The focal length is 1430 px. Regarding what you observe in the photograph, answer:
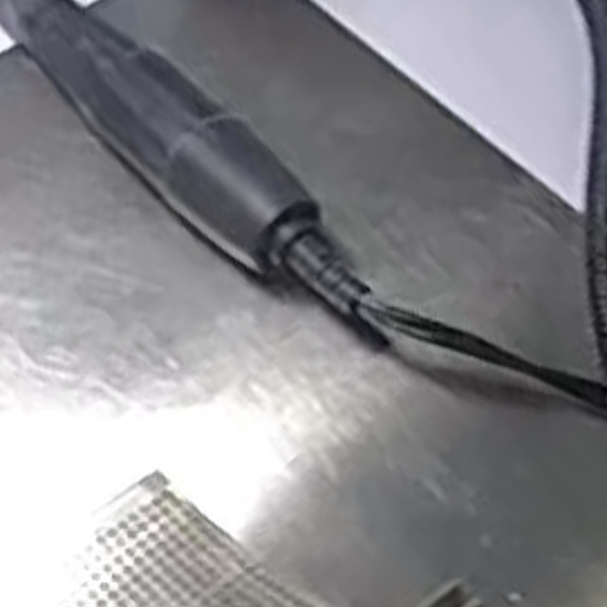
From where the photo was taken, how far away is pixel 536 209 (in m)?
0.426

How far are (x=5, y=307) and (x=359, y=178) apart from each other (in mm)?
113

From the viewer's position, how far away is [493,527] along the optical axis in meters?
0.356

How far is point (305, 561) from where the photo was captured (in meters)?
0.345

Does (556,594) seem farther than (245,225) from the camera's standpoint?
No

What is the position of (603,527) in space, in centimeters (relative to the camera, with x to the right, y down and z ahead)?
(7.5, 5.6, 36.1)

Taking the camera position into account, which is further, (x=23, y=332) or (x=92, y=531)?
(x=23, y=332)

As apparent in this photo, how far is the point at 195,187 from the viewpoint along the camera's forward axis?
390 millimetres

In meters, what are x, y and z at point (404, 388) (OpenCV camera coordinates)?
(0.026, 0.023, 0.379)

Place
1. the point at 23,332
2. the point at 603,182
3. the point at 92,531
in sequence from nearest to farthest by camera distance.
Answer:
the point at 92,531
the point at 23,332
the point at 603,182

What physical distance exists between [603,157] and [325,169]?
0.261 feet

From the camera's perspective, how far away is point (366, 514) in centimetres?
35.5

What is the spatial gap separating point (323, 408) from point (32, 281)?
0.290 ft

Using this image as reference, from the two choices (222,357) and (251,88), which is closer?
(222,357)

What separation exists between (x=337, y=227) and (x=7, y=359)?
0.340ft

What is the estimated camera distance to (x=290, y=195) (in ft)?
1.272

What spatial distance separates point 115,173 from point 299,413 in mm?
97

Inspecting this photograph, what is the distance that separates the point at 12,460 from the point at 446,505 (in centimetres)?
11.0

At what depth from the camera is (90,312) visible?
0.386 metres

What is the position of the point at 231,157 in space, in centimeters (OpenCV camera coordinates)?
(-2.0, -3.9, 39.1)

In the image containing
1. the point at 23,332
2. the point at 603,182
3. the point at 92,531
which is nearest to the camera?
the point at 92,531

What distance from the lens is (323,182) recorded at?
42.9 centimetres

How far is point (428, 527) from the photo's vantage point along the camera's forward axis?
35.4 centimetres
